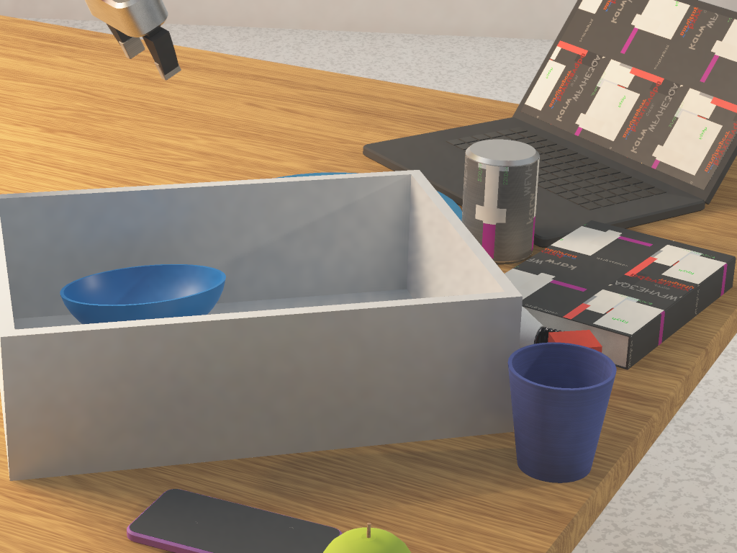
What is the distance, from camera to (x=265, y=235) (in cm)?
154.9

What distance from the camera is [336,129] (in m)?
2.062

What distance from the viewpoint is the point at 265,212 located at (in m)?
1.540

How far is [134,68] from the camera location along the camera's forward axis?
2288 millimetres

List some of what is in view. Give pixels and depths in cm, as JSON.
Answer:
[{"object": "laptop", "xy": [611, 118], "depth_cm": 197.2}, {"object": "can", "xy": [502, 197], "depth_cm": 164.5}]

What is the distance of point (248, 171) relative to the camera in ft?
6.274

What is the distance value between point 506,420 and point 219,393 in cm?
23.8

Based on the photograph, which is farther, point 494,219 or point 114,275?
point 494,219

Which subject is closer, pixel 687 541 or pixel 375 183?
pixel 375 183

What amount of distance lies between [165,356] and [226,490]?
4.38 inches

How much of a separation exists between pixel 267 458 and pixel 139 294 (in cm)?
24.6

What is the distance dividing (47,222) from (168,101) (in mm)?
681

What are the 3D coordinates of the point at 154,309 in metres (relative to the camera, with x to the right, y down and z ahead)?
(-0.174, 0.027, 1.354)

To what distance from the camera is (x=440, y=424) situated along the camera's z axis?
4.375 ft

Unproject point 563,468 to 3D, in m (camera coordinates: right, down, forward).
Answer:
(0.149, 0.146, 1.272)

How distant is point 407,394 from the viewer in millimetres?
1315

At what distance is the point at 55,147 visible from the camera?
6.474 feet

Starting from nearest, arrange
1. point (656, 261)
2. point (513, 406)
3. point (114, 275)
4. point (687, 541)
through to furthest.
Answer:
point (513, 406), point (114, 275), point (656, 261), point (687, 541)
